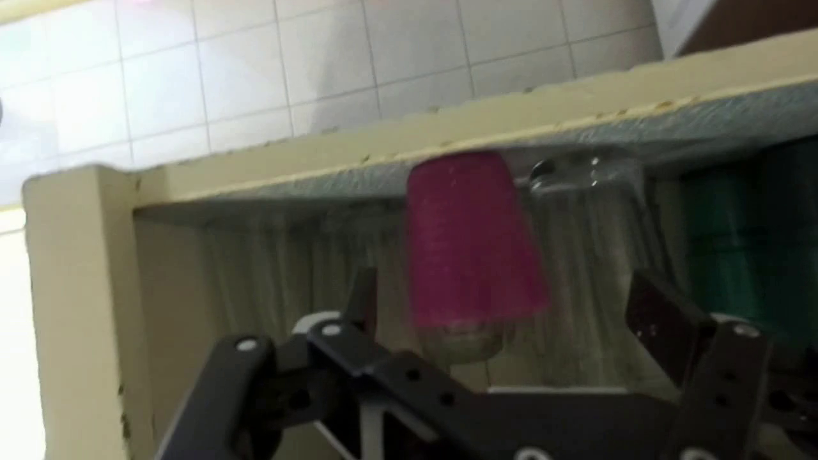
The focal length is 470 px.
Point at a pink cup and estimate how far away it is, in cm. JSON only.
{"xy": [472, 236], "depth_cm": 23.0}
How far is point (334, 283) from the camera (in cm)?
35.5
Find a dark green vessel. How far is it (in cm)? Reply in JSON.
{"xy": [722, 242], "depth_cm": 41.3}
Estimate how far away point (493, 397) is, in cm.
8.2
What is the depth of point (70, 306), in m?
0.23
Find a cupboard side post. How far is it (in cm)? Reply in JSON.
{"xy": [76, 287], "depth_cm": 23.5}
